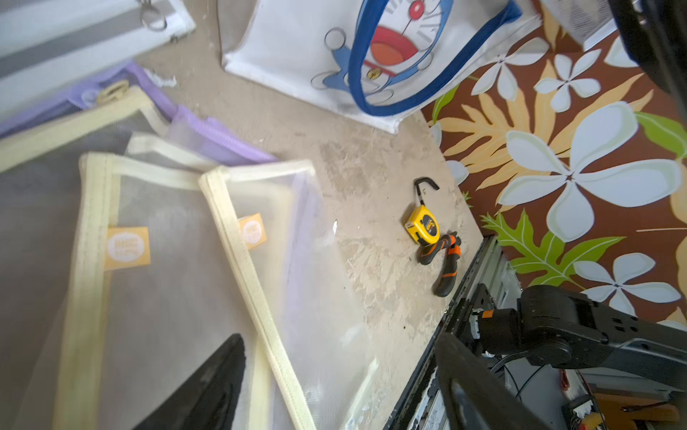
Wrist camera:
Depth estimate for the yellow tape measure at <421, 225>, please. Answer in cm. 37.0
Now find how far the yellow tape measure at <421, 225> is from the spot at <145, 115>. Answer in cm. 34.1
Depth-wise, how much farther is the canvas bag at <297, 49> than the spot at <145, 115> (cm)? 8.4
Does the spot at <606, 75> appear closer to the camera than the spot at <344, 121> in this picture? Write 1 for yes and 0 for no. 0
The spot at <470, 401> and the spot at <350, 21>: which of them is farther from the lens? spot at <350, 21>
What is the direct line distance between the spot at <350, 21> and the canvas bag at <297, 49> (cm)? 6.2
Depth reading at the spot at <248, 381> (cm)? 16.3
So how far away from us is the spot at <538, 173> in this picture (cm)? 53.5
